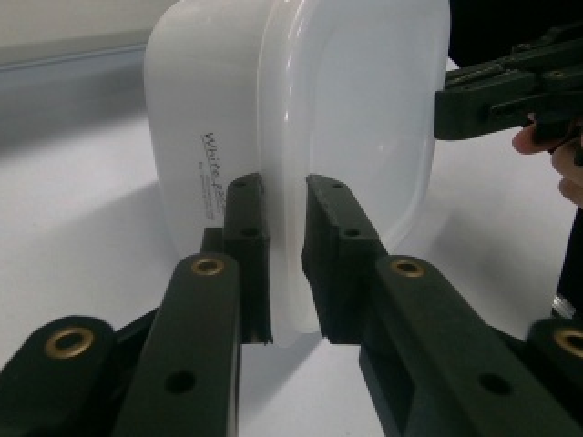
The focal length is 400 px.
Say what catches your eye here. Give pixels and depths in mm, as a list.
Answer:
- container (347, 101): 155 mm

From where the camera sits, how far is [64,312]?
13.4 centimetres

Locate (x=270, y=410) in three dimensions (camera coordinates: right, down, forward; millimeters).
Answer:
(-9, 76, 156)

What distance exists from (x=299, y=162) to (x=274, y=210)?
0.015 metres

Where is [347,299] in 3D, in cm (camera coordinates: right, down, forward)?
(1.2, 1.7, 8.6)

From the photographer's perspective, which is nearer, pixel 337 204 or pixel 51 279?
pixel 337 204

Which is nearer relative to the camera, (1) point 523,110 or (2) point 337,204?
(2) point 337,204

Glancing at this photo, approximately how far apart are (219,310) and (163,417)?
20 mm

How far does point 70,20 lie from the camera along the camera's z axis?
0.189m

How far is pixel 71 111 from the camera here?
7.02 inches

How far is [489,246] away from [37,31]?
31.9cm

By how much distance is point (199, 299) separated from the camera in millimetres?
65

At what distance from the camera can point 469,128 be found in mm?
182

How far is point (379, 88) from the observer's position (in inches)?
6.64

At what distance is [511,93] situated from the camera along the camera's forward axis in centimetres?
17.7

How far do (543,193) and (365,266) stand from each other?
0.412m

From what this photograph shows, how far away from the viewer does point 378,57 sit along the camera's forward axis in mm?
161

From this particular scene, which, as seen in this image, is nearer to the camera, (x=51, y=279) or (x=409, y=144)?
(x=51, y=279)
